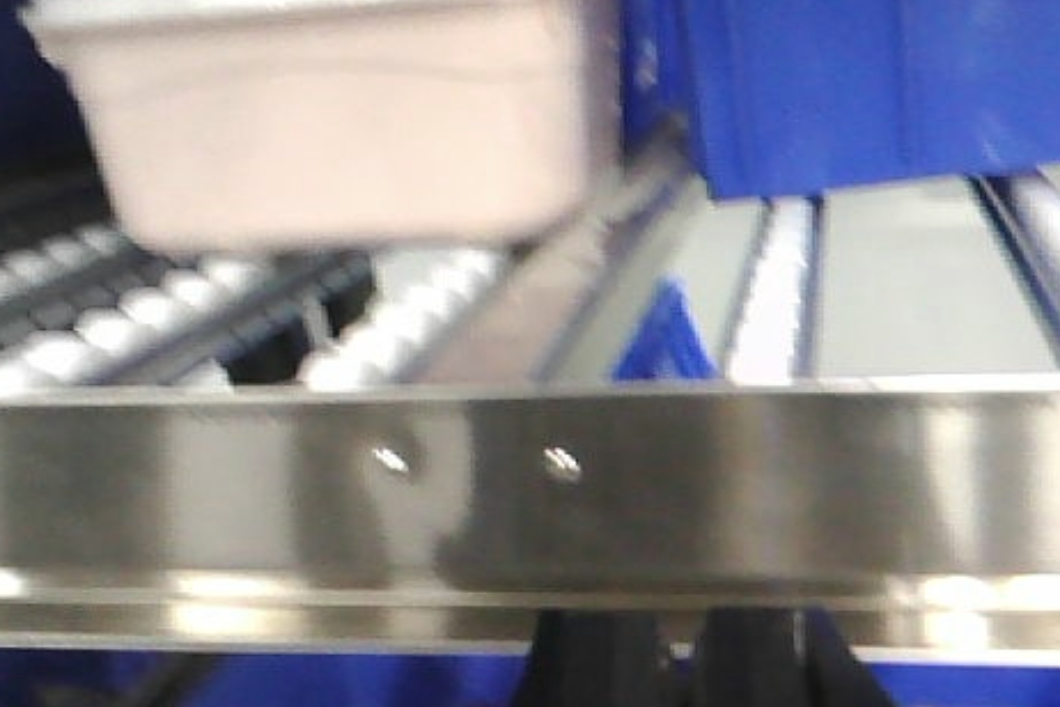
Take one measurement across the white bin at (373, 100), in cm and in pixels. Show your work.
Real size ~ 28.8 cm
Edges: (86, 115), (615, 88)
Apparent size = sqrt((615 - 86)**2 + (115 - 88)**2) = 530 px
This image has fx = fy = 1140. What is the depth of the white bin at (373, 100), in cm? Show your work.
Depth = focal length * real size / apparent size = 1140 * 28.8 / 530 = 61.9 cm
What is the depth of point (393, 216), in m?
0.613
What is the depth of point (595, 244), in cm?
57.2
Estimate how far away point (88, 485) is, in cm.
39.8
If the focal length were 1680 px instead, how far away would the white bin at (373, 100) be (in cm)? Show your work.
Depth = focal length * real size / apparent size = 1680 * 28.8 / 530 = 91.3 cm
